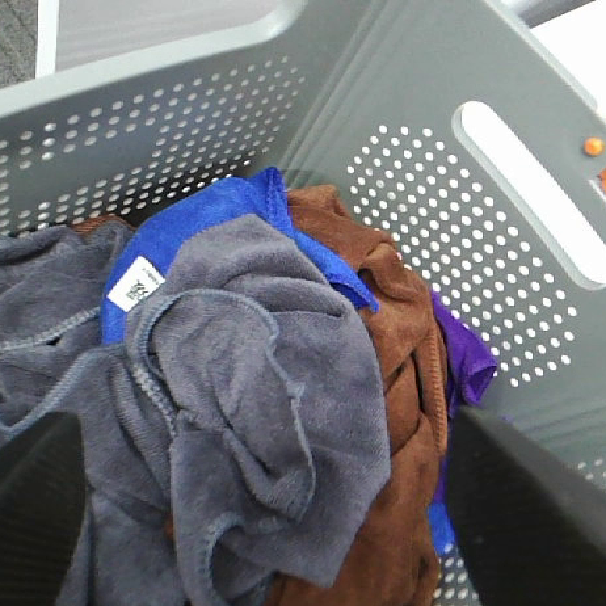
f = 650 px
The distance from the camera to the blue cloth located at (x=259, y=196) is 0.355 m.
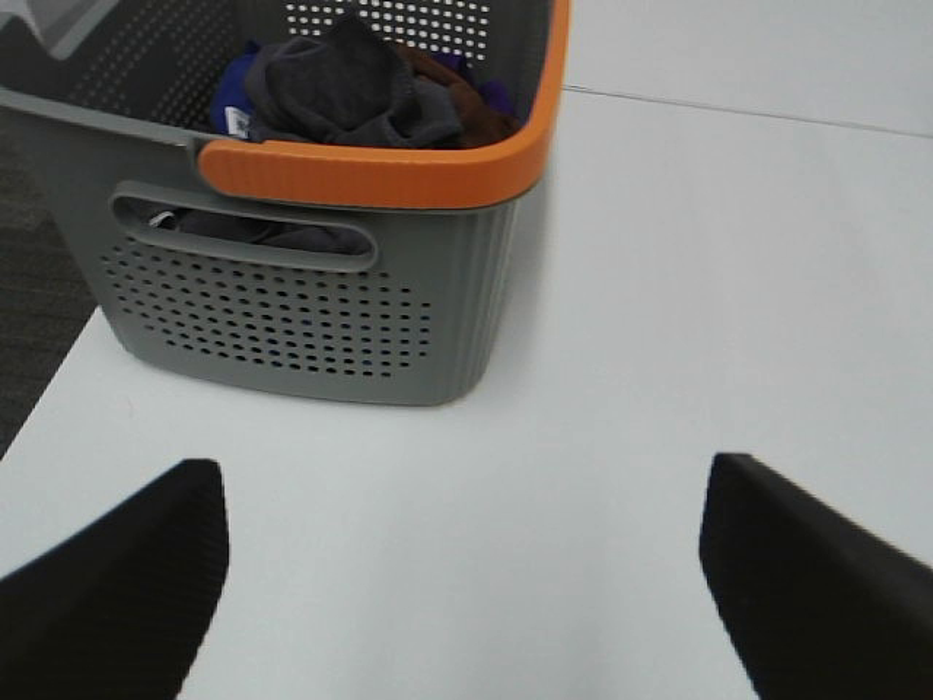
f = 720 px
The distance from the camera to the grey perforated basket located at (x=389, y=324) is 0.371 m.
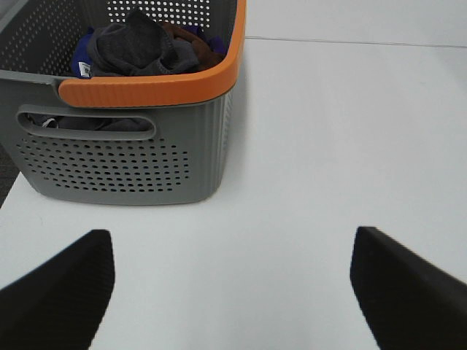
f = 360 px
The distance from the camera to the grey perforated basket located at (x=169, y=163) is 0.368 m.
